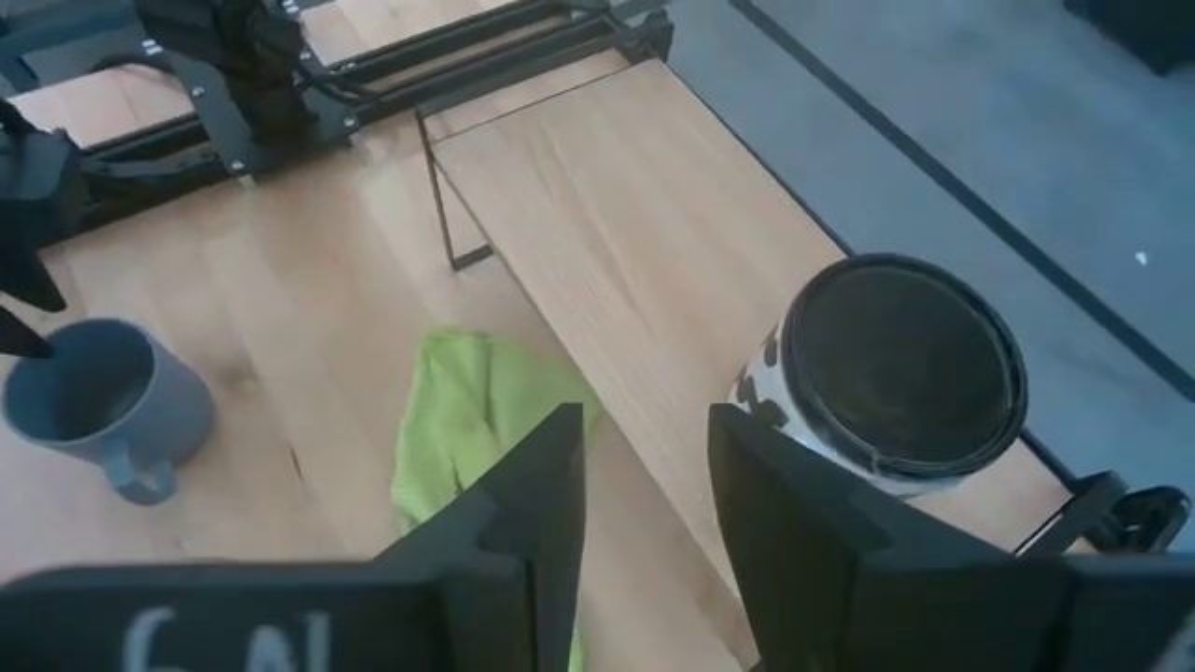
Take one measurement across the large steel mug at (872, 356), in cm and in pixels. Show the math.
Real span: about 10.2 cm
Edge pixels: (790, 307), (1012, 442)
Apparent span = sqrt((1012 - 790)^2 + (442 - 307)^2) = 260 px
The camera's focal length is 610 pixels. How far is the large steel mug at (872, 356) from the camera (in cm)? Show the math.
Depth = focal length * real span / apparent span = 610 * 10.2 / 260 = 23.9 cm
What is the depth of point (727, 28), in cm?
201.9
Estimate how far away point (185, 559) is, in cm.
41.4
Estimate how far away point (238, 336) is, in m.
0.49
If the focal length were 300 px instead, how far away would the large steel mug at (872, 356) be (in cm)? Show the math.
Depth = focal length * real span / apparent span = 300 * 10.2 / 260 = 11.8 cm
